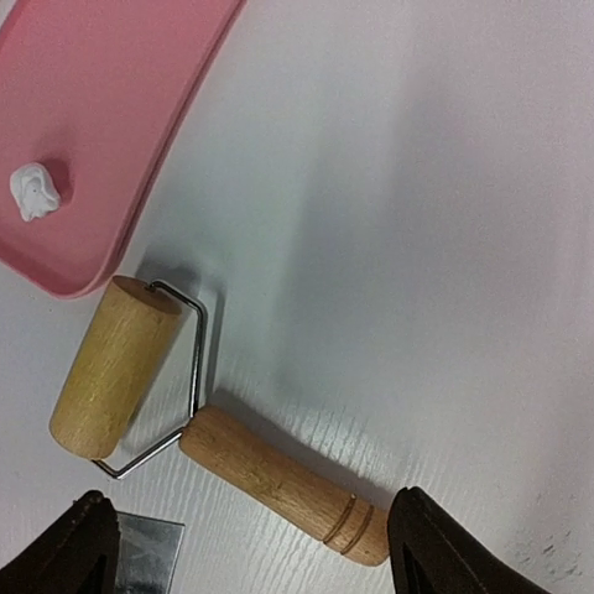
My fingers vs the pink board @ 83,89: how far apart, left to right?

4.7 in to the left

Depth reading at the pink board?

approx. 9.8 in

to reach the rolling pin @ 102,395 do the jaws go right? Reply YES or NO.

NO

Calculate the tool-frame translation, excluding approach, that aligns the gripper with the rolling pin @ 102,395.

3.1 in to the left, then 1.7 in down

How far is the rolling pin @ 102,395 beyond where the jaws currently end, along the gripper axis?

approx. 3.8 in

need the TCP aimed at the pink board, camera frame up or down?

up

